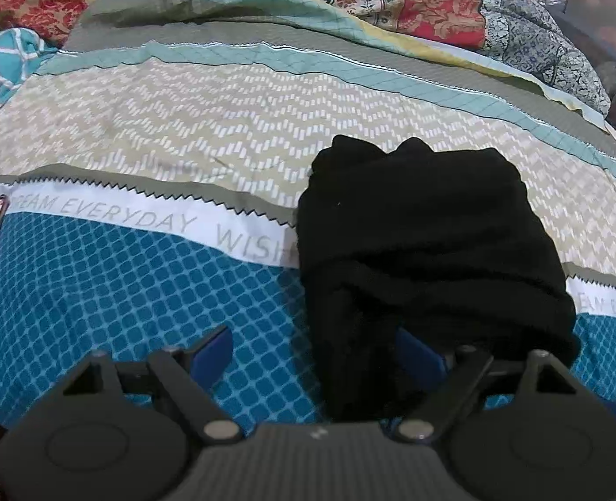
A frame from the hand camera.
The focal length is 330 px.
Please report the distance between the lens and the spot at (165, 188). About 26.7 centimetres from the camera.
the spot at (534, 221) further from lens than the spot at (551, 175)
Write 1 for yes and 0 for no. 0
Could you check which is nearer to the camera, the spot at (289, 249) or the spot at (85, 27)? That's the spot at (289, 249).
